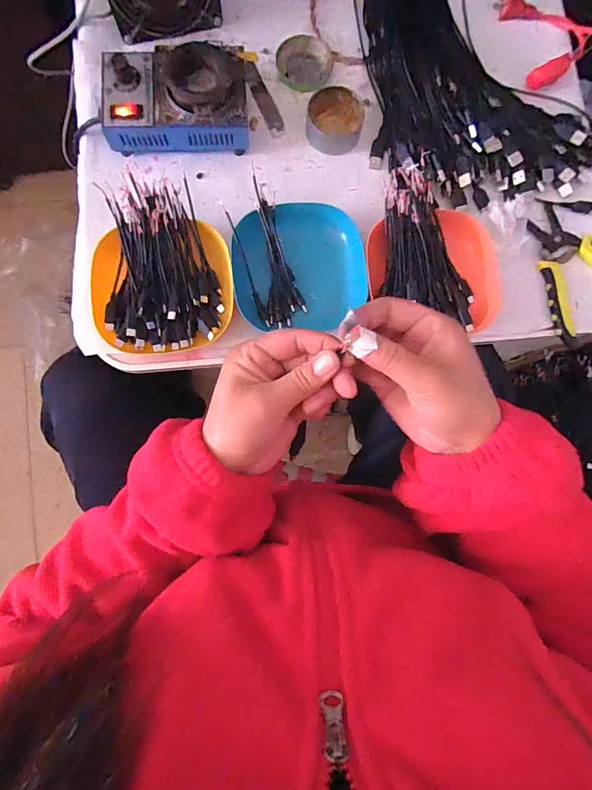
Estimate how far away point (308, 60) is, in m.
0.464
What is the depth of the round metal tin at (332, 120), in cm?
44.6
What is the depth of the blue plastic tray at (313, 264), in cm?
42.8
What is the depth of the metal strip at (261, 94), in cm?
46.7
